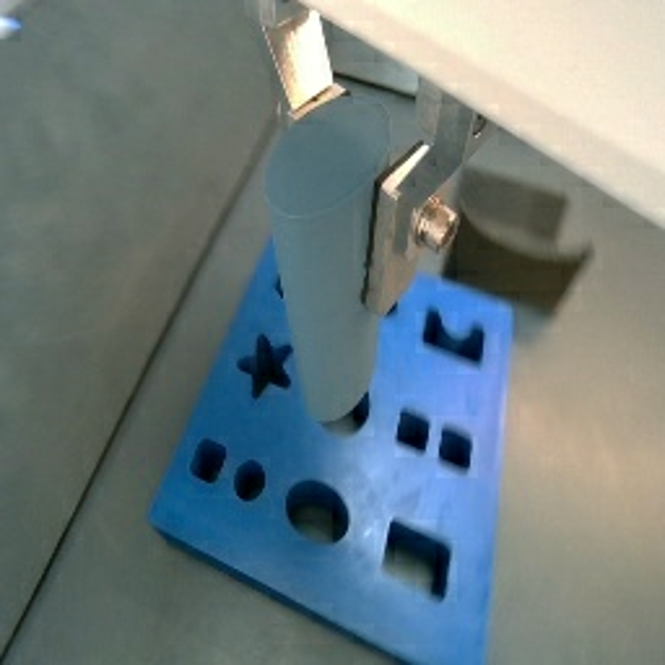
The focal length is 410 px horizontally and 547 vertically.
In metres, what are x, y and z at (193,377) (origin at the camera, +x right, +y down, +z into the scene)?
(-0.122, 0.030, 0.378)

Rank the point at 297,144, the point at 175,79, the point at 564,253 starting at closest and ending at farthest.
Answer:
the point at 297,144, the point at 564,253, the point at 175,79

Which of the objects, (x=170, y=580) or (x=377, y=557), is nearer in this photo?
(x=377, y=557)

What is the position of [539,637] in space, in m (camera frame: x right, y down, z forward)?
(0.157, 0.166, 0.294)

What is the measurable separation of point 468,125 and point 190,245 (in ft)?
1.240

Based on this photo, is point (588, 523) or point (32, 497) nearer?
point (32, 497)

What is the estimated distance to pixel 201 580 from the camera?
0.306 metres

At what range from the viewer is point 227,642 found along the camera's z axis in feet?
0.948

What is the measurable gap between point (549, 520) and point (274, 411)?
0.768 ft

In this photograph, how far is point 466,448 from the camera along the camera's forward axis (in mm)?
311

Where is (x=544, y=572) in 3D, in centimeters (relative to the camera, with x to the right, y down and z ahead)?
(17.0, 13.8, 31.3)

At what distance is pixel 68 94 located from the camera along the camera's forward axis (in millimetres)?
338

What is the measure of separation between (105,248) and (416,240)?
0.325 metres

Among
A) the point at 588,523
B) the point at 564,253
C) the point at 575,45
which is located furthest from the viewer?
the point at 564,253

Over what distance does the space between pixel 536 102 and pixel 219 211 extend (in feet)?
1.431

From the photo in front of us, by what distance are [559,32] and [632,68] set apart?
0.037 ft

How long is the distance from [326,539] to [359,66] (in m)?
0.507

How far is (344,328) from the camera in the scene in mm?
138

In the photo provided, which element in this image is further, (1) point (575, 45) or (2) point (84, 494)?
(2) point (84, 494)

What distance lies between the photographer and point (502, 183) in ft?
1.485

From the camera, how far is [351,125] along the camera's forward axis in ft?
0.398

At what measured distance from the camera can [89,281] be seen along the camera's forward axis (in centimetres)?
34.1

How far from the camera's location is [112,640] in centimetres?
28.8
